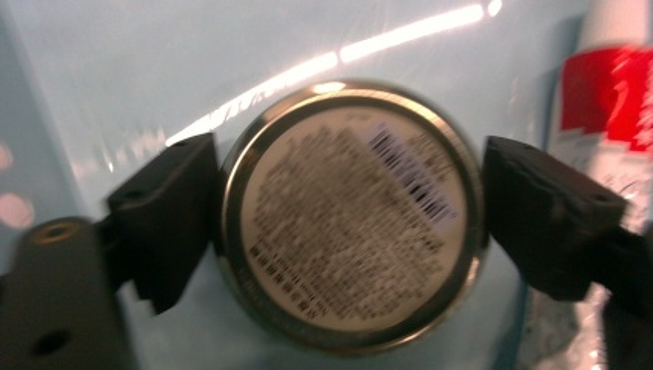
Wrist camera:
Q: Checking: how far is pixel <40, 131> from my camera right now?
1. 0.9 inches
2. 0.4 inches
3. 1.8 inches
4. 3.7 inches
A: 4
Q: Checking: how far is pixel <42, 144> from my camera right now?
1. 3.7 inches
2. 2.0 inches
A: 1
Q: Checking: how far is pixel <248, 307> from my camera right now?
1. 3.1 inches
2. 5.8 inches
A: 1
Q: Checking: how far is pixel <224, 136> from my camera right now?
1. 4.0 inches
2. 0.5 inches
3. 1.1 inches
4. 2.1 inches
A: 1
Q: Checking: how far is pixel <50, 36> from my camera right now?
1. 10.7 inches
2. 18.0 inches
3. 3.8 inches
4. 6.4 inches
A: 3
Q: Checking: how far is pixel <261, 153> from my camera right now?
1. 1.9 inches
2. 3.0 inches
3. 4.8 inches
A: 2
